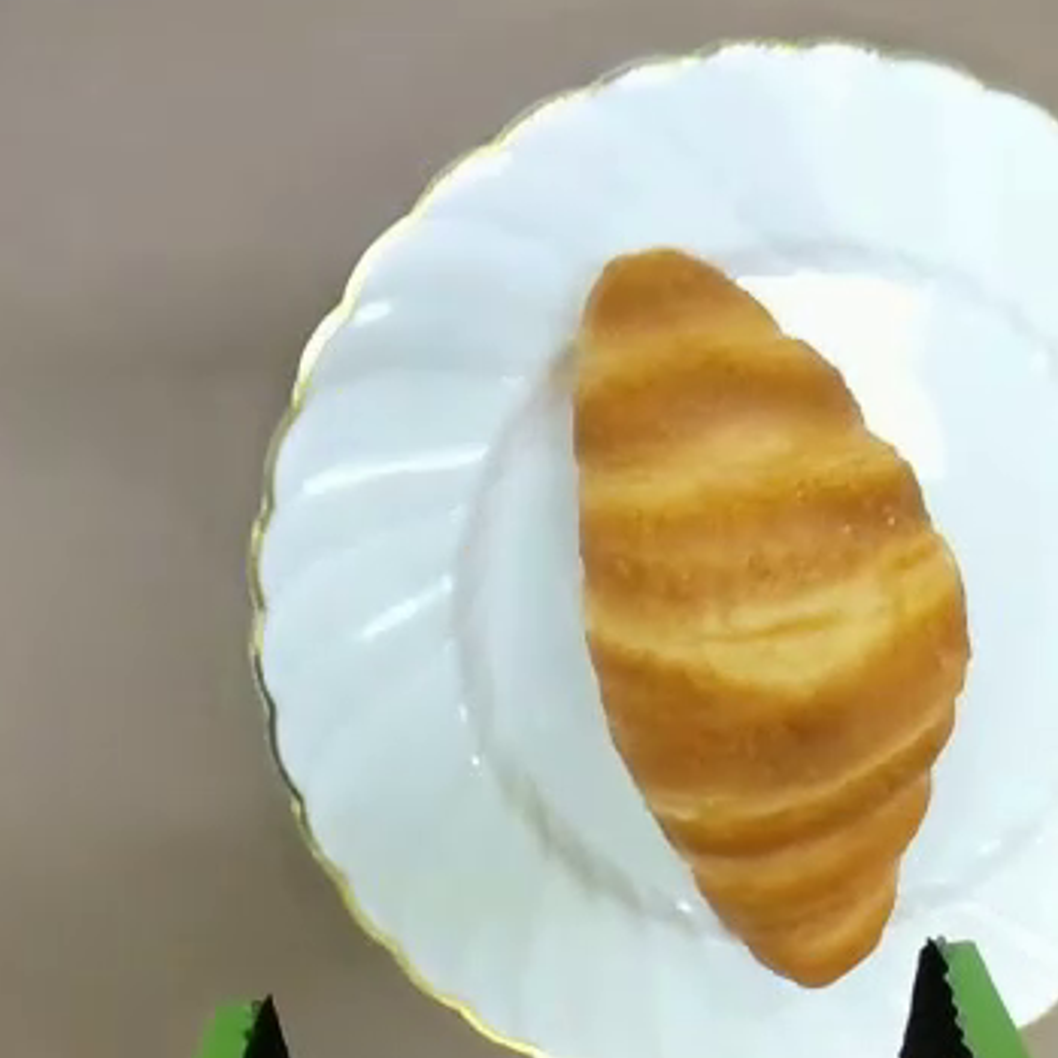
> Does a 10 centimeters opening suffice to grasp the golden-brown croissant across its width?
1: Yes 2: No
1
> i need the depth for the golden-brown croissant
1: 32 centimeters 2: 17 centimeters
2
